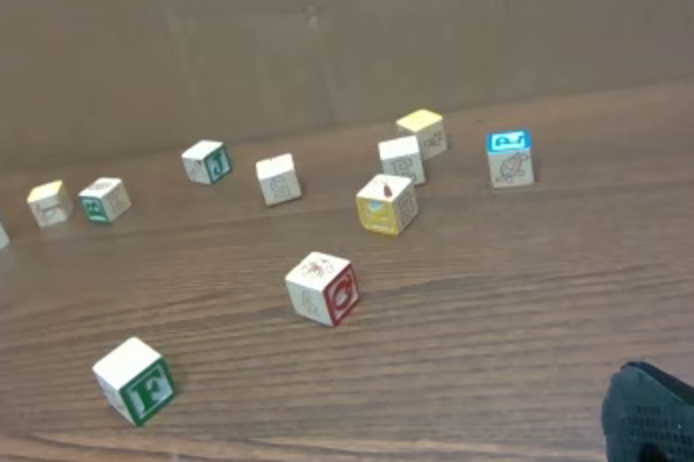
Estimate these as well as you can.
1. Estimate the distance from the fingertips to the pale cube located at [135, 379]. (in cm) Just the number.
28.0
